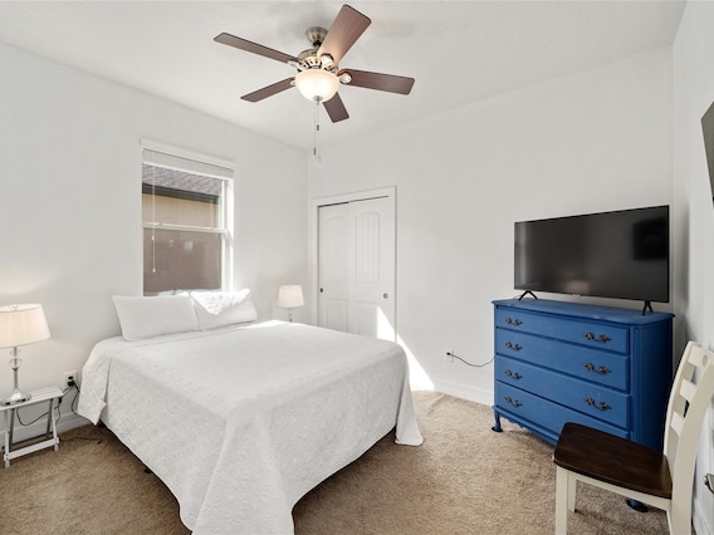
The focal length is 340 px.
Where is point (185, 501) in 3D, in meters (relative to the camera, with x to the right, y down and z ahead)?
(-0.77, 1.05, 1.55)

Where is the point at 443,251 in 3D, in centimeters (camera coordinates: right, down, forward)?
(85, -16, 335)

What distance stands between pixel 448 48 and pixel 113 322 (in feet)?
11.0

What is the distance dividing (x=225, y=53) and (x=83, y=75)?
1262 millimetres

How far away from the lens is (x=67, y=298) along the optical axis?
266 centimetres

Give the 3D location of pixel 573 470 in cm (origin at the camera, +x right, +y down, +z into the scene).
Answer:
(91, 85, 143)

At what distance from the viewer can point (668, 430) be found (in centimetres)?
151

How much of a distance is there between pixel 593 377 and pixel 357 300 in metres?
2.53

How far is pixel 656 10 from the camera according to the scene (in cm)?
196

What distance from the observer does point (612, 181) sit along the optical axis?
2472 millimetres

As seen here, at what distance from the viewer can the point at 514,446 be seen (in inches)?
93.5

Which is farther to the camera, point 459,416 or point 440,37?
point 459,416

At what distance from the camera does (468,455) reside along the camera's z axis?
7.49 ft

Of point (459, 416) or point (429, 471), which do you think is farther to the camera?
point (459, 416)

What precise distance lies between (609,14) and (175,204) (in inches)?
144

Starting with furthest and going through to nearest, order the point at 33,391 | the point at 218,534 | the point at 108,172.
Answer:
the point at 108,172 > the point at 33,391 > the point at 218,534

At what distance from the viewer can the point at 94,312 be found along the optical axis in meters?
2.81

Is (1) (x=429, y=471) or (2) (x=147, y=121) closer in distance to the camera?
(1) (x=429, y=471)

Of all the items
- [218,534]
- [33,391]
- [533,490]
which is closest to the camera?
[218,534]

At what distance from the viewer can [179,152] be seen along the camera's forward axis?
3.29m

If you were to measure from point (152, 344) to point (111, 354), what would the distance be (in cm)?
25

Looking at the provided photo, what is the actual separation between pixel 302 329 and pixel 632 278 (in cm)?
244

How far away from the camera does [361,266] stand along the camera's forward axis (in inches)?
160
